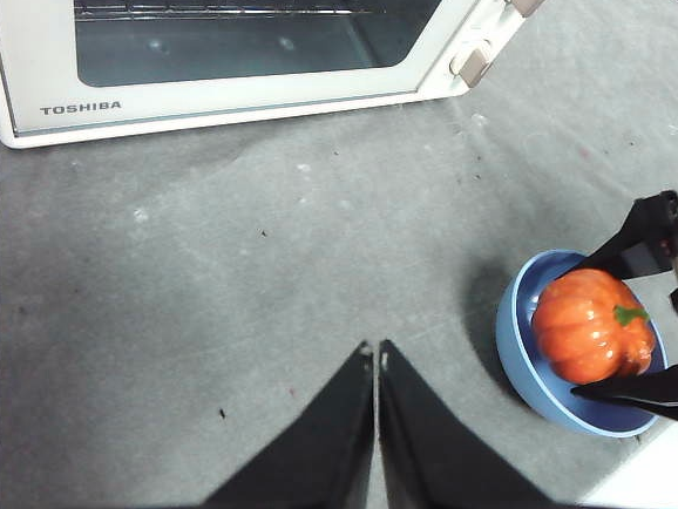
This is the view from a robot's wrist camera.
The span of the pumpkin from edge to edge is 74 millimeters.
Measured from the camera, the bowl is 353 millimeters away.
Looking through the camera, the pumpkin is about 348 millimeters away.
